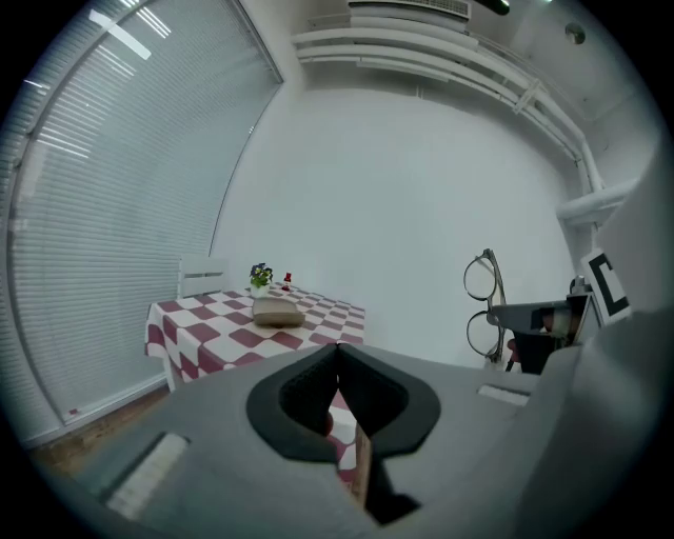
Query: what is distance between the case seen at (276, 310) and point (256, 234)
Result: 854 millimeters
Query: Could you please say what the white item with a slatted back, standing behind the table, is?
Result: A chair
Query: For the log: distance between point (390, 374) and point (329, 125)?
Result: 1555 millimeters
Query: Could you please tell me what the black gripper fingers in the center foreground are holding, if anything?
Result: Nothing
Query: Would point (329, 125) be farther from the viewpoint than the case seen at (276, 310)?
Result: Yes
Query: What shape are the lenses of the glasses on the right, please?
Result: The lenses are round.
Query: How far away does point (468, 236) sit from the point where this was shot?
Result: 889 millimeters
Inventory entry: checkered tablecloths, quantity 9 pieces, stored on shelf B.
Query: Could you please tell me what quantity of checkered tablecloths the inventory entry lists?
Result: The entry lists 9 pieces.
